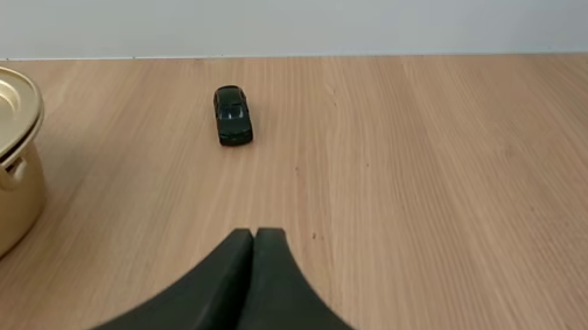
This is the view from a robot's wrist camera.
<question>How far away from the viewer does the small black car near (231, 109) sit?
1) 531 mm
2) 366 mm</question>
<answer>2</answer>
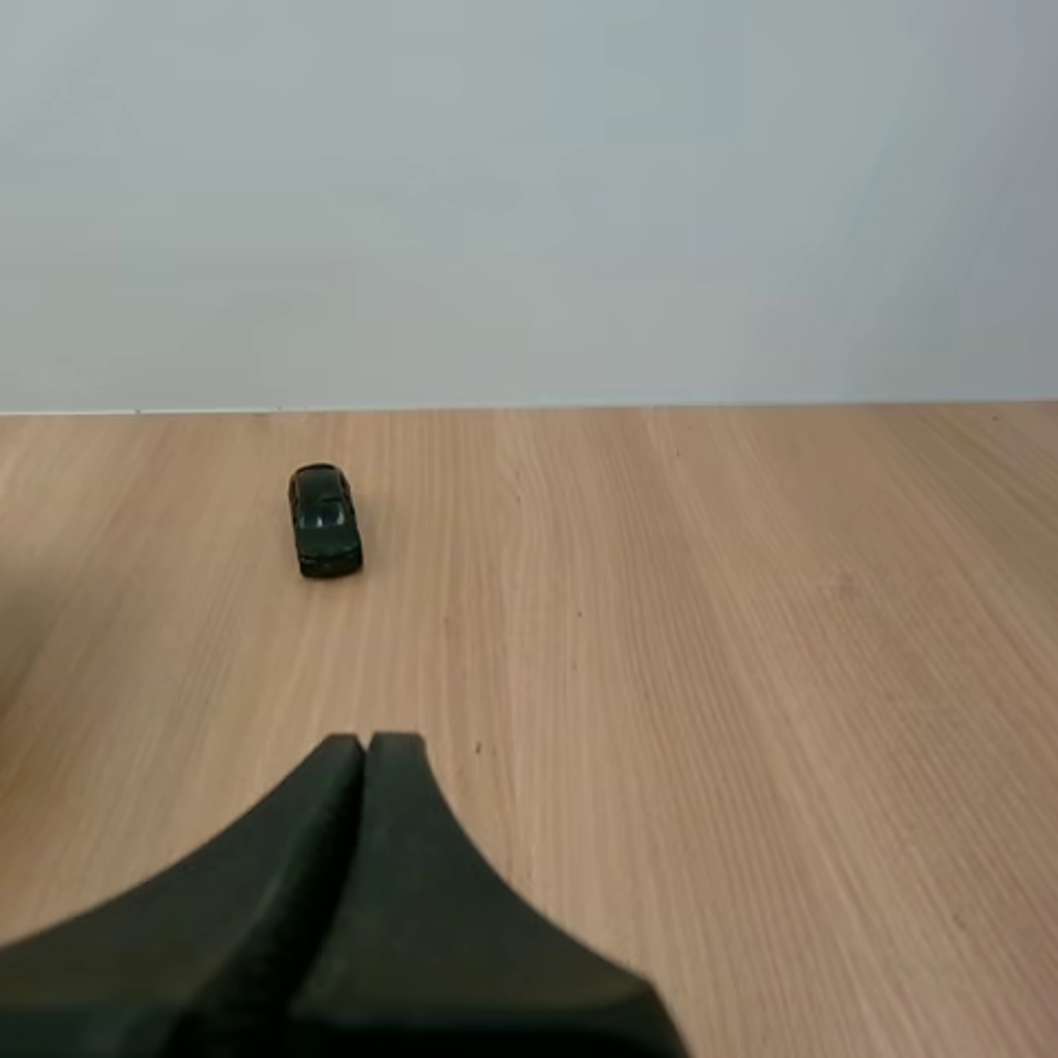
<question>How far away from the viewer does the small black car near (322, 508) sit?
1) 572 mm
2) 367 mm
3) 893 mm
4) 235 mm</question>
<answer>2</answer>
